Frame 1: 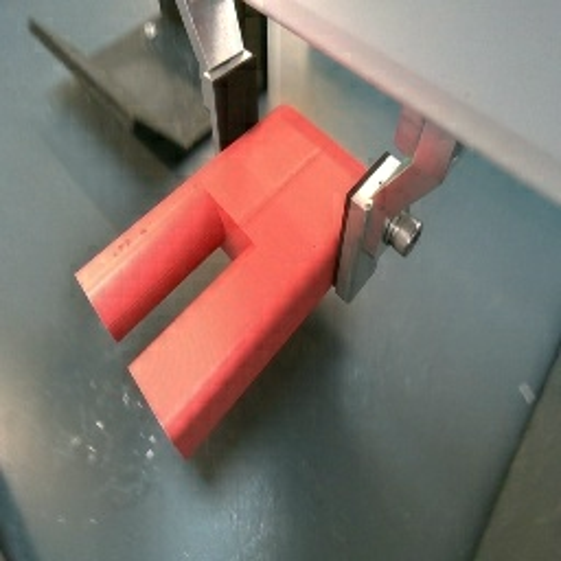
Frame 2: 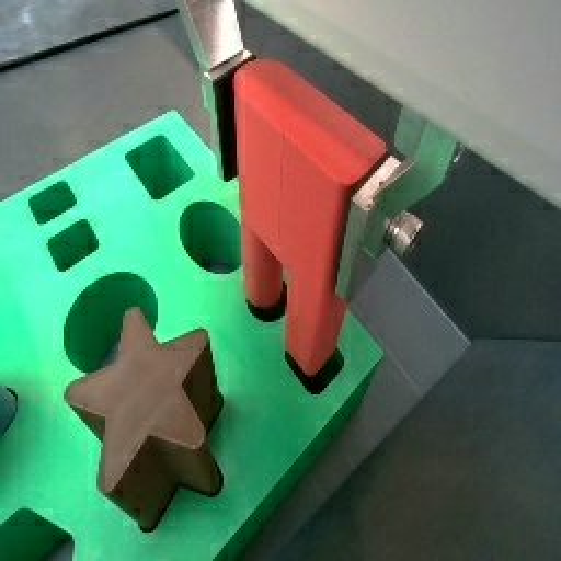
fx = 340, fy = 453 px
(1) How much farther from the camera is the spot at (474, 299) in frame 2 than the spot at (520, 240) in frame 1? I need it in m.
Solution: 0.058 meters
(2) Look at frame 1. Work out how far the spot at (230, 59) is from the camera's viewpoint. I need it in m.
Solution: 0.144 meters
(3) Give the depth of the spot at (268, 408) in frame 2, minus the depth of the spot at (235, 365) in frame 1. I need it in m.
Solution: 0.064 meters
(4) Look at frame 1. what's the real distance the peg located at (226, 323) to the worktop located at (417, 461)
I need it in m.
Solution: 0.089 meters
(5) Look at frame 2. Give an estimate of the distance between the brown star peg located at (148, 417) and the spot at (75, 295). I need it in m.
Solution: 0.116 meters
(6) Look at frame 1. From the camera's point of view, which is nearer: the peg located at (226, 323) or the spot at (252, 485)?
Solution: The peg located at (226, 323)
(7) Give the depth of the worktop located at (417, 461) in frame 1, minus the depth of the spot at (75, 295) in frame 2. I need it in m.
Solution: -0.065 meters
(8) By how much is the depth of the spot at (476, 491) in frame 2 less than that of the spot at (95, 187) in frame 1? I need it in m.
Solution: 0.063 meters
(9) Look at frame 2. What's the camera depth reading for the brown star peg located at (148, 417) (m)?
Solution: 0.119 meters
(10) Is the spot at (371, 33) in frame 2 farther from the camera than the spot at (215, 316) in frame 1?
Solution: No
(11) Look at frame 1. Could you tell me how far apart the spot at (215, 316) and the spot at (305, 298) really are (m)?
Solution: 0.033 meters
